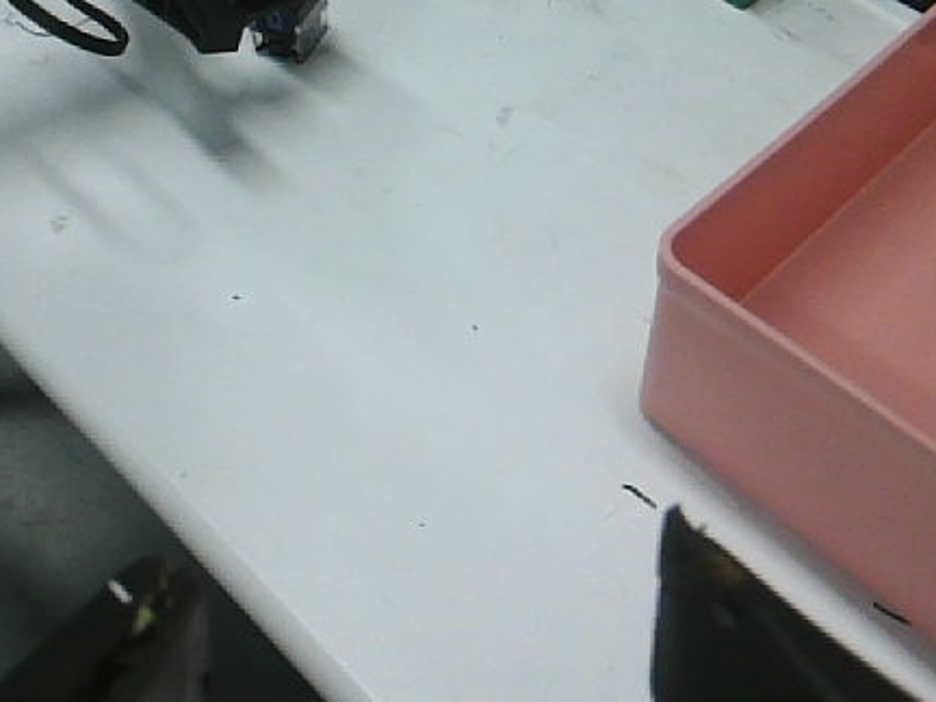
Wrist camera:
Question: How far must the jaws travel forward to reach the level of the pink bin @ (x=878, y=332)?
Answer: 33 cm

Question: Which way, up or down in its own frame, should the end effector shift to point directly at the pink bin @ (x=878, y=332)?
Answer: down

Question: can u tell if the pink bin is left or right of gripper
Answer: right

